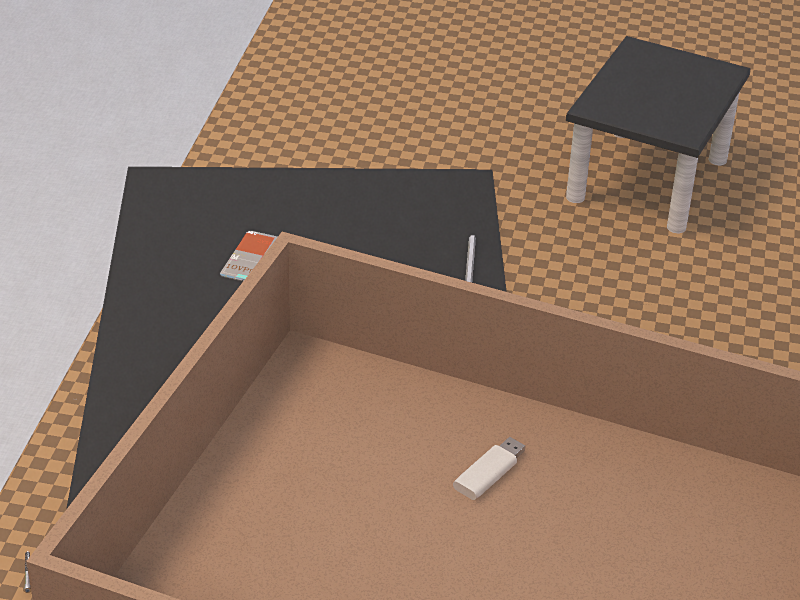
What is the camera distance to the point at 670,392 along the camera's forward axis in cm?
99.6

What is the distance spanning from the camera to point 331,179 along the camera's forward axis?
1226mm

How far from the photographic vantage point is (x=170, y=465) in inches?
37.63

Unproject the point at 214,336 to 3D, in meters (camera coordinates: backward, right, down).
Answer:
(-0.971, -0.108, 0.021)

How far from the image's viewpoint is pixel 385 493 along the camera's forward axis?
3.202 ft

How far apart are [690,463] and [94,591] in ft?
1.223

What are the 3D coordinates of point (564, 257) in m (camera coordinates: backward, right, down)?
(-1.165, 0.115, -0.030)

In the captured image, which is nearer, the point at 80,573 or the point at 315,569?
the point at 80,573

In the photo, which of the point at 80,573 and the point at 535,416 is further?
the point at 535,416

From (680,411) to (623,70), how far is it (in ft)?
1.030

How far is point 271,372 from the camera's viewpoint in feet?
3.463

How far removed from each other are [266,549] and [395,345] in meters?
0.179

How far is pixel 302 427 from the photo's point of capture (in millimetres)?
1017

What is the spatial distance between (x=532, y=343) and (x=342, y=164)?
0.956 ft

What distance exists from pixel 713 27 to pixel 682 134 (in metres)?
0.303

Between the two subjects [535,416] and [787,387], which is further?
[535,416]

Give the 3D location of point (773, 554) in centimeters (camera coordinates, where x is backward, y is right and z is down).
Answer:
(-94.7, 21.2, 14.4)

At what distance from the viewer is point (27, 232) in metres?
2.168

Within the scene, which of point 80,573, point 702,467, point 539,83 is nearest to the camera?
point 80,573

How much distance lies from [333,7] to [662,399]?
569mm

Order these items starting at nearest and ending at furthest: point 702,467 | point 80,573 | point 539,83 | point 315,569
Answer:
point 80,573 → point 315,569 → point 702,467 → point 539,83

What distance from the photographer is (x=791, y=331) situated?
110.9 centimetres

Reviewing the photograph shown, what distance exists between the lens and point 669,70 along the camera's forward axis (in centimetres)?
121.3
